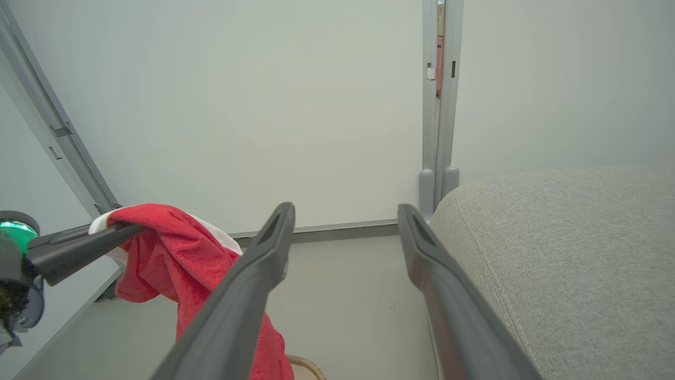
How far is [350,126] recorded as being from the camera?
2.160ft

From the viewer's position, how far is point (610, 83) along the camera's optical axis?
57.3 centimetres

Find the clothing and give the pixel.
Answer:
(174, 248)

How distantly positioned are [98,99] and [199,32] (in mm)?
342

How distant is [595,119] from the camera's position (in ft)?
2.019

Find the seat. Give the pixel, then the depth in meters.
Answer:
[570, 254], 0.251 meters

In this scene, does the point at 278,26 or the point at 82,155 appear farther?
the point at 82,155

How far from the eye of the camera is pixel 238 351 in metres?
0.061

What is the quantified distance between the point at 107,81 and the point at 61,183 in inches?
11.13

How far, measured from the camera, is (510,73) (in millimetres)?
581

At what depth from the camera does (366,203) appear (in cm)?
76.7

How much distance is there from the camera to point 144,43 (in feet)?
1.903

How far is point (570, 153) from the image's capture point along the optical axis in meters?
0.660

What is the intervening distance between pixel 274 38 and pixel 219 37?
126mm

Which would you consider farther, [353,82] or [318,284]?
[318,284]

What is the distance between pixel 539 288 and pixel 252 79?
0.651 metres

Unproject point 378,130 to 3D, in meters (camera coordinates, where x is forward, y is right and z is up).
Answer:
(0.661, 0.104, 0.154)

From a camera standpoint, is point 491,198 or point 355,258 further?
point 355,258

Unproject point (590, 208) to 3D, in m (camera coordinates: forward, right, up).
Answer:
(0.293, 0.298, -0.020)
